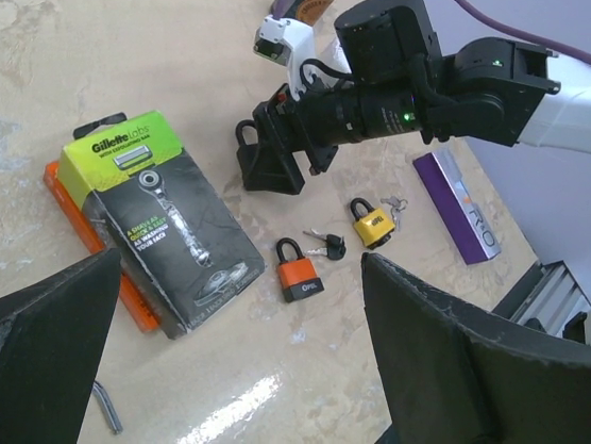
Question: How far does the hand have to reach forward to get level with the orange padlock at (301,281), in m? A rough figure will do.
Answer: About 0.15 meters

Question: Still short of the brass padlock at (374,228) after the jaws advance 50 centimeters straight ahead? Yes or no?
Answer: No

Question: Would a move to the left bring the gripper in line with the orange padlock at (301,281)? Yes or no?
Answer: No

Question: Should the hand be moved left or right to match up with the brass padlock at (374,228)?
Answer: Right

